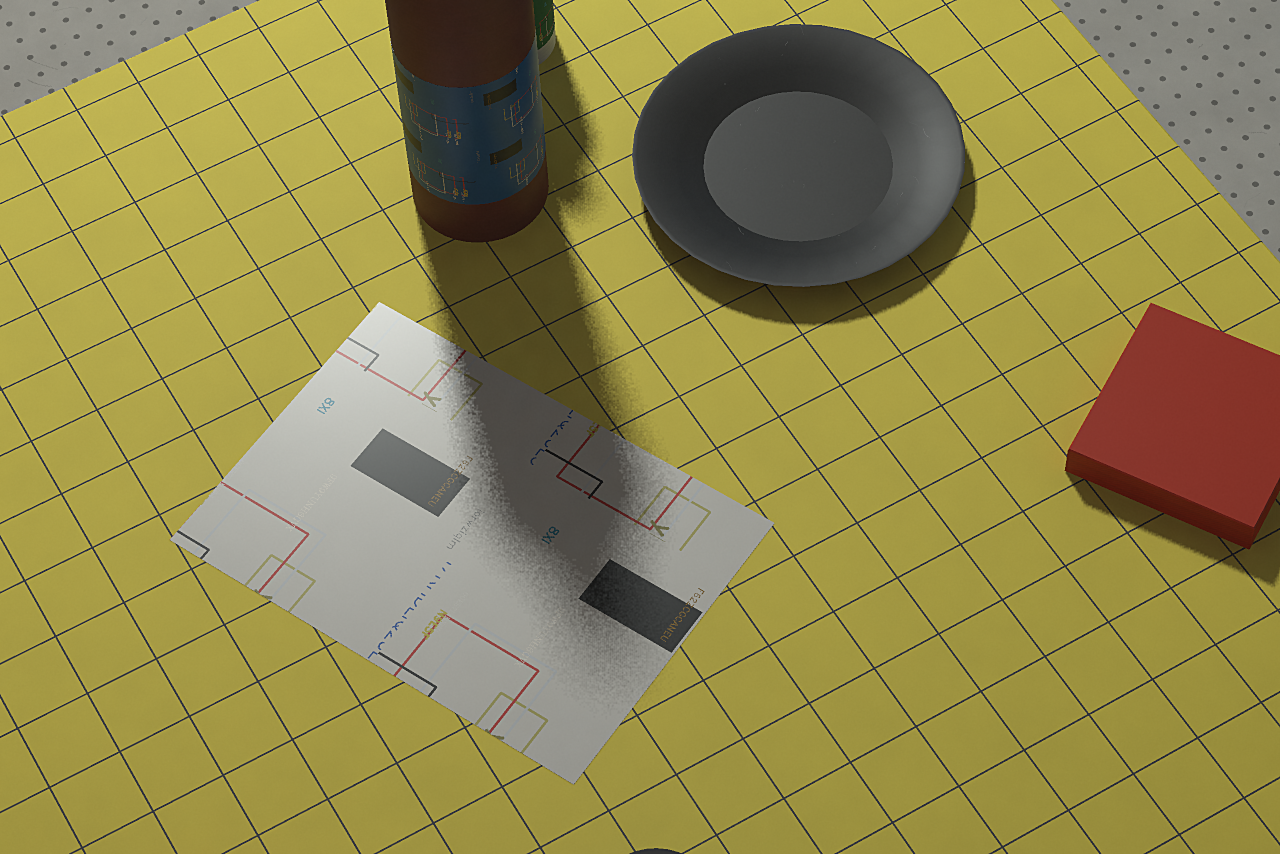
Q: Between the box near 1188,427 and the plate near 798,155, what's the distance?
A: I get 0.32 m.
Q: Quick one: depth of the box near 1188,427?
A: Roughly 1.94 m.
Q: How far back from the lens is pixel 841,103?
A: Approximately 2.11 m.
